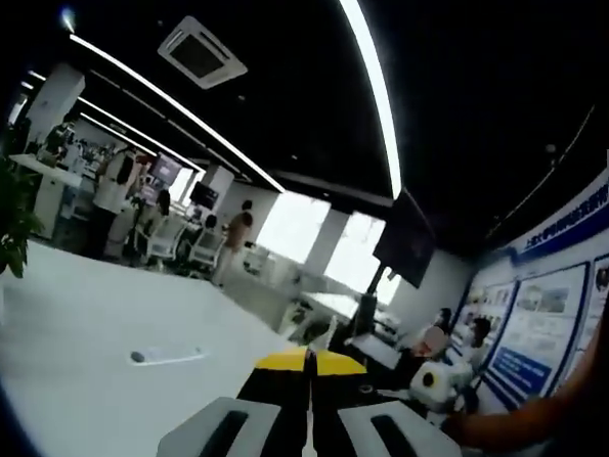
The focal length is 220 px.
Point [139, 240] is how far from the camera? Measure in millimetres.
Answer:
It's about 2107 mm away.
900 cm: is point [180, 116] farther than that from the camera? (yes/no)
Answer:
no
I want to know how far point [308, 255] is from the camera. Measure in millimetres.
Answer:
Close to 5039 mm.
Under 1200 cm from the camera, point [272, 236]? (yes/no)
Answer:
yes
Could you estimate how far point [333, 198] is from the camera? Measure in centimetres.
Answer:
Close to 527.2 cm.
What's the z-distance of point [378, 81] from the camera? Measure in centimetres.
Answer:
Its depth is about 127.1 cm.
